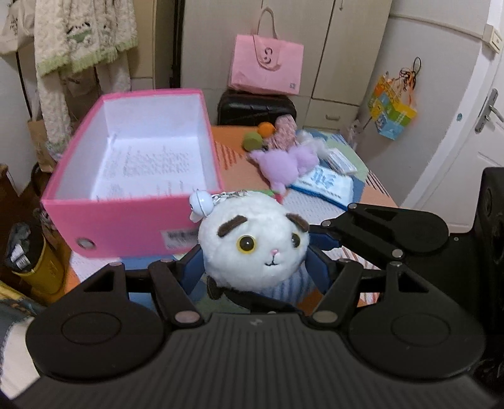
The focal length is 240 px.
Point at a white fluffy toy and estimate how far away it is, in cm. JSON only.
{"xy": [254, 244], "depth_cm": 13.1}
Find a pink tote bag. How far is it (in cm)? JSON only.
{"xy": [265, 65], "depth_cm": 91.7}
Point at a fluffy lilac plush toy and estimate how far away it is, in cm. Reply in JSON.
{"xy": [280, 166], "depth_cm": 38.4}
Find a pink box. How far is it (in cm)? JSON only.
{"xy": [126, 175], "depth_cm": 36.1}
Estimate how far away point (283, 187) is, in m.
0.380
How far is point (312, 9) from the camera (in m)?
0.826
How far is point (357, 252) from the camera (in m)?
0.152
